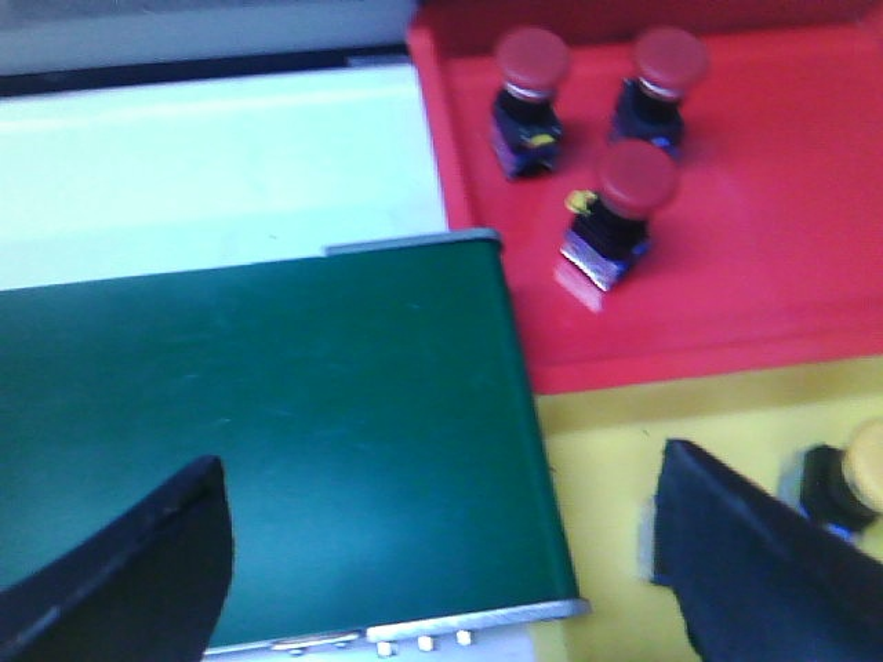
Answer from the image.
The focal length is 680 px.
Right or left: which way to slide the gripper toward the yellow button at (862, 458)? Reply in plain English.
From what I can see, right.
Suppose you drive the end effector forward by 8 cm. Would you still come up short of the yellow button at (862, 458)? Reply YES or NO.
YES
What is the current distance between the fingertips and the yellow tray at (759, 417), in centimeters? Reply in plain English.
Around 27.8 cm to the yellow tray at (759, 417).
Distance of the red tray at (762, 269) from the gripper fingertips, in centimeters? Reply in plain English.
roughly 32.2 cm
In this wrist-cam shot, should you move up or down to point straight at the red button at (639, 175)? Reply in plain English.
Head up to aim at the red button at (639, 175).
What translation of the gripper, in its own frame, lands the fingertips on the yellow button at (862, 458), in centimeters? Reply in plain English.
Measured from the fingertips in gripper coordinates, the yellow button at (862, 458) lies 15.9 cm to the right, 7.2 cm down and 13.0 cm forward.
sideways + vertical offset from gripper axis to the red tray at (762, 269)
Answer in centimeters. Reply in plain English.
The sideways and vertical offset from the gripper's axis to the red tray at (762, 269) is 17.5 cm to the right and 3.8 cm down.
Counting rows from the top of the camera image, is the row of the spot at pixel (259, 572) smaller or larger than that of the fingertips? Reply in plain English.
The row number is larger for the spot at pixel (259, 572).
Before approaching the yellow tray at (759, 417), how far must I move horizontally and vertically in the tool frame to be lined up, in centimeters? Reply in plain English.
The in-plane displacement from the gripper axis to the yellow tray at (759, 417) amounts to 15.7 cm to the right and 9.7 cm down.
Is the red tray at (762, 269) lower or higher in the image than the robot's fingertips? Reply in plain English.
In the image, the red tray at (762, 269) appears higher than the robot's fingertips.
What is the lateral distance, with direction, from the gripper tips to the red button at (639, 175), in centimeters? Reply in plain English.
Maybe 8.8 cm to the right.
